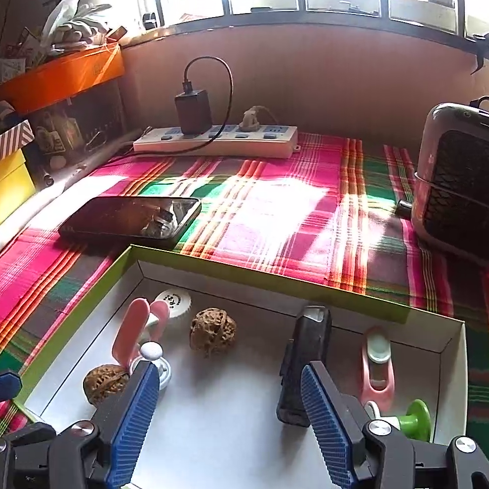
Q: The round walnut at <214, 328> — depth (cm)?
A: about 18.1 cm
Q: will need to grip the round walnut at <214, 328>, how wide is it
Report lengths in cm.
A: about 2.7 cm
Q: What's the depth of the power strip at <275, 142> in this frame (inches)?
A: about 14.9 in
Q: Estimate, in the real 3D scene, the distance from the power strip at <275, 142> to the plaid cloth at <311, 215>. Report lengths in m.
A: about 0.153 m
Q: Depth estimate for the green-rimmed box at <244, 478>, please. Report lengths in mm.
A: about 142 mm
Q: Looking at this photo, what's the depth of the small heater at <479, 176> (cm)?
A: about 16.8 cm
